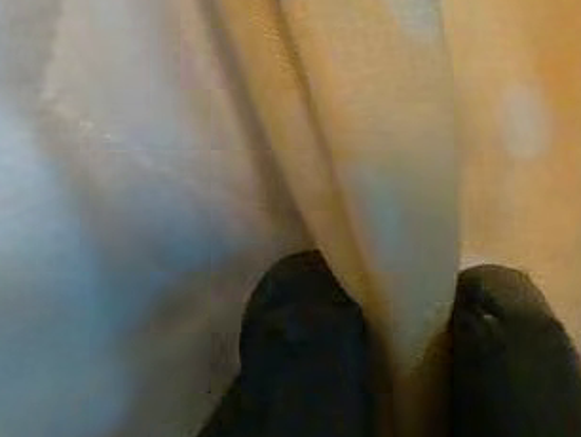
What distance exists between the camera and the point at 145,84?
0.286ft

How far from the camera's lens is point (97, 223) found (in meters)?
0.091

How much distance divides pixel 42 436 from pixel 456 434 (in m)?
0.051

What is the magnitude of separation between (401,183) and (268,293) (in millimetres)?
18

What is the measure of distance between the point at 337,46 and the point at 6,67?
3.7cm

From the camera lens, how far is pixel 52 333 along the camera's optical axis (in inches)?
3.66

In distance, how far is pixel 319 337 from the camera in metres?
0.070

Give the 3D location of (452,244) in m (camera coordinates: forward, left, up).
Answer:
(0.077, -0.016, -0.003)

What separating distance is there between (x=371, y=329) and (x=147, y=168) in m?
0.032

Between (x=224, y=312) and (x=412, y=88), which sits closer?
(x=412, y=88)

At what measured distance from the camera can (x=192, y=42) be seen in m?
0.085

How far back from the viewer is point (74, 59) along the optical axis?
8.6 centimetres

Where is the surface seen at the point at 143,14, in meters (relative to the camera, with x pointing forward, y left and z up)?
(0.085, 0.016, 0.022)

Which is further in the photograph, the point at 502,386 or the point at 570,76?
the point at 570,76

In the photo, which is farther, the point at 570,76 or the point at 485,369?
the point at 570,76

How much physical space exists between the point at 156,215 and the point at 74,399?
0.025 m

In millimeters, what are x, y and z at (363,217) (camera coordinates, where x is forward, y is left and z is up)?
(76, -7, 0)

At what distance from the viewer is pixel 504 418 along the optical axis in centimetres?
6.5

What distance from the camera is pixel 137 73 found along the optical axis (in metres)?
0.087

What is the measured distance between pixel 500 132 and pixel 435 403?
0.121ft

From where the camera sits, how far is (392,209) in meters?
0.076
